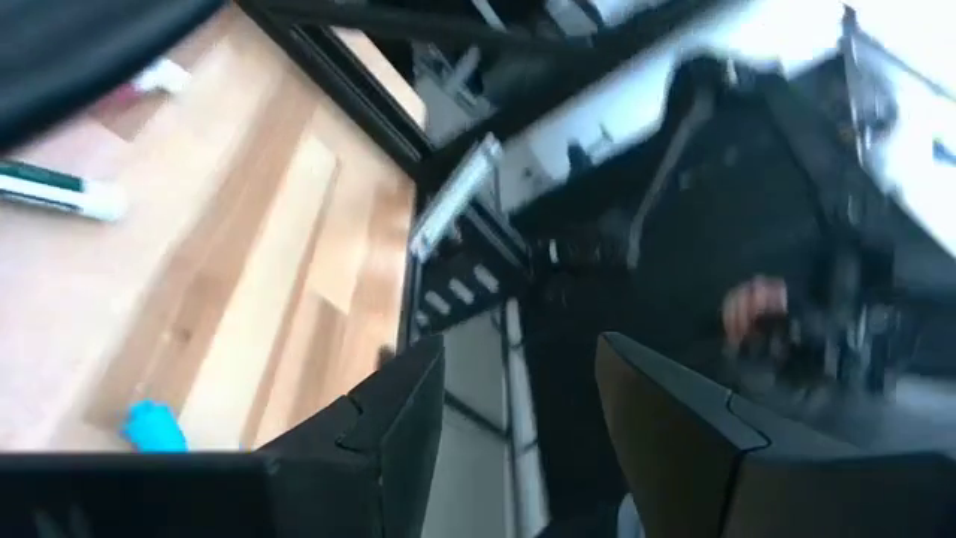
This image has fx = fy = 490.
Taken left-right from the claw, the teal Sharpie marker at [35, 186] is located 21 centimeters to the left.
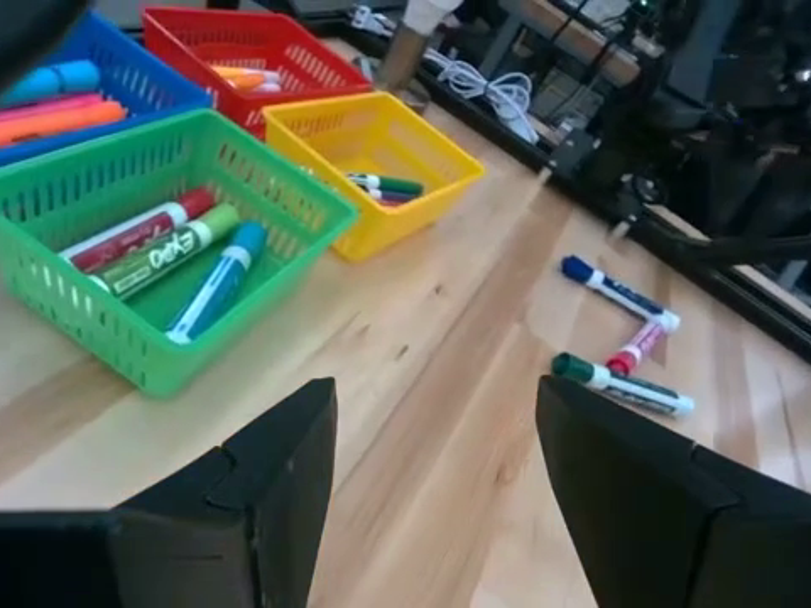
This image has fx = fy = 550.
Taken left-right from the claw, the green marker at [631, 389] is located 16 centimeters to the right.
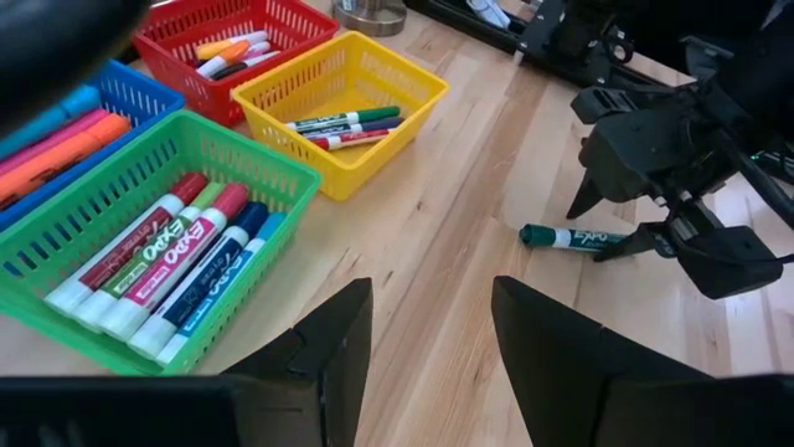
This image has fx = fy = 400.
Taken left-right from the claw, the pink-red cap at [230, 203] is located 13 centimeters to the left.
